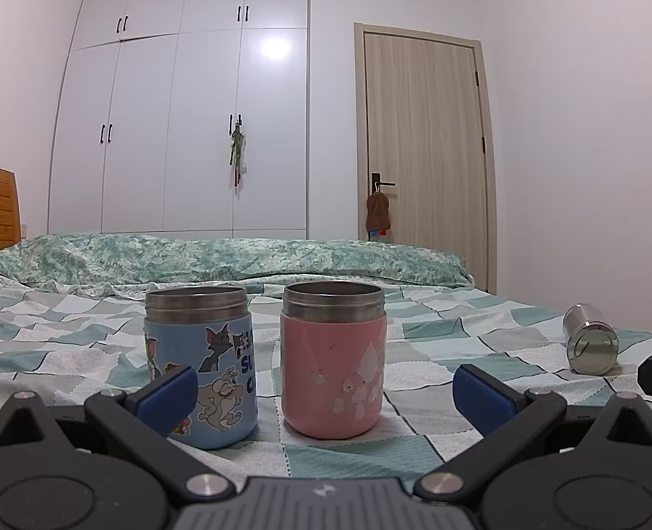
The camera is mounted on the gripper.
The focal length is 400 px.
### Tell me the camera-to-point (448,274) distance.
4.2 ft.

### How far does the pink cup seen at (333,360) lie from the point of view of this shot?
0.9 ft.

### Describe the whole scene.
A gripper with dark jaws and blue pads reaches over a bed with a checked cover. A blue cartoon container and a pink container, both with metal rims, stand between the jaws, and a shiny metal container lies on its side to the right. Behind the bed are tall white cupboards and a closed wooden door.

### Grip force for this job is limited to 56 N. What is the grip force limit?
56 N

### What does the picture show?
A gripper is in front of two metal-rimmed containers, one blue and one pink, standing on a bed in a bedroom.

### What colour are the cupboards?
White

